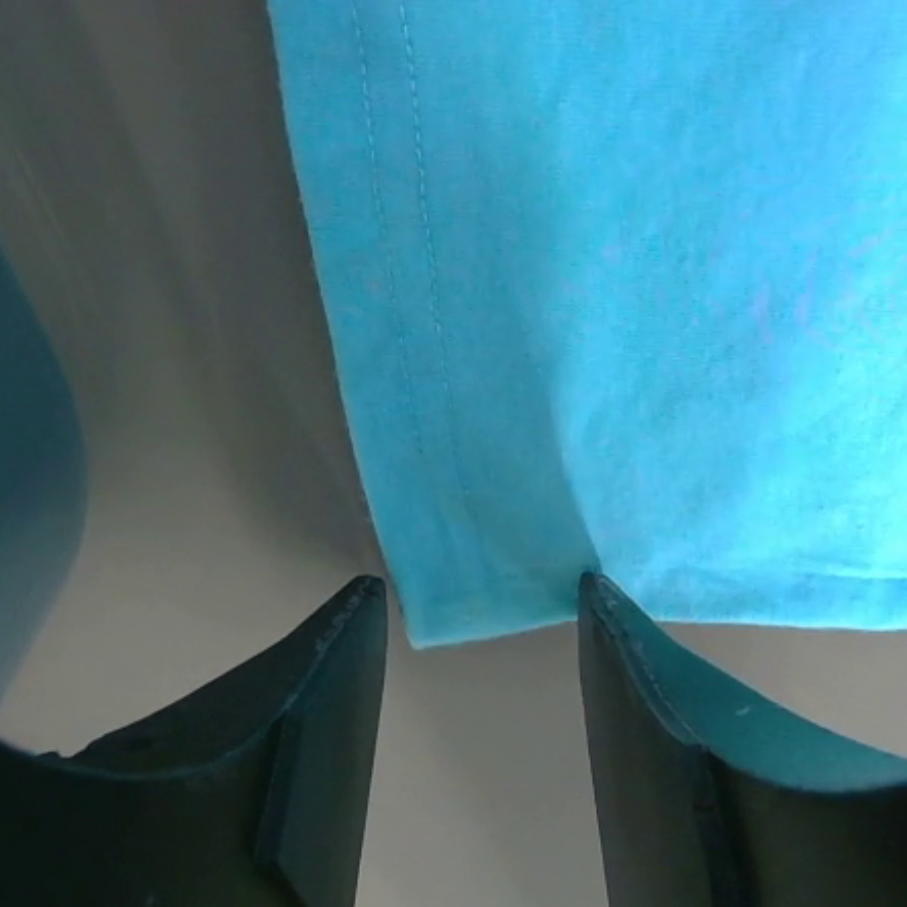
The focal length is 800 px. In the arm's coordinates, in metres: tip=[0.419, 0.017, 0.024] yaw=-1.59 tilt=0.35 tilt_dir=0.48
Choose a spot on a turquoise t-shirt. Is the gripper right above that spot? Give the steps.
Turquoise t-shirt: at (730, 307)
Going straight down, the gripper lands at: (480, 588)
Offset right in the picture: about 0.037 m
Offset up in the picture: about 0.057 m
Picture right, in the arm's axes = (cos(yaw), sin(yaw)) = (cos(-1.59), sin(-1.59)) = (-0.019, -1.000)
Picture up, in the arm's axes = (-sin(yaw), cos(yaw)) = (1.000, -0.019)
Move = offset right * picture right + offset up * picture up = 0.037 * (-0.019, -1.000) + 0.057 * (1.000, -0.019) = (0.056, -0.038) m
Goal = tip + move = (0.419, 0.017) + (0.056, -0.038) = (0.475, -0.021) m
Distance to move = sqrt(0.056^2 + (-0.038)^2) = 0.068 m
Lined up (within 0.02 m)? 0.068 >= 0.02, so no
